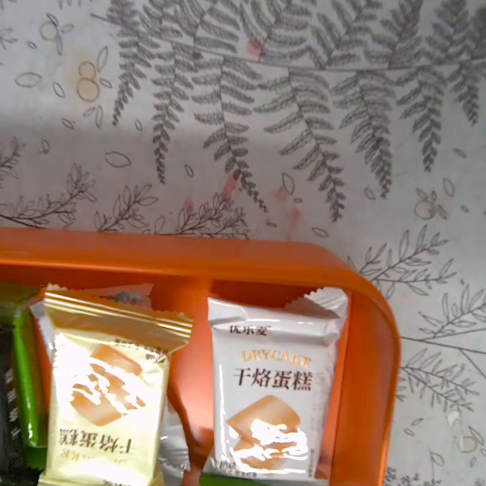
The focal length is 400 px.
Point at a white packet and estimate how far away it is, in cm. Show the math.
Position in the image: (275, 345)
Endpoints: (273, 480), (278, 308)
Apparent size = sqrt((278 - 273)^2 + (480 - 308)^2) = 172 px
Actual size ≈ 6.9 cm
Distance from the camera = focal length * actual size / apparent size = 400 * 6.9 / 172 = 16.0 cm
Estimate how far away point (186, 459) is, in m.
0.17
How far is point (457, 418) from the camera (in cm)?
17.1
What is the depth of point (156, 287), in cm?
16.7
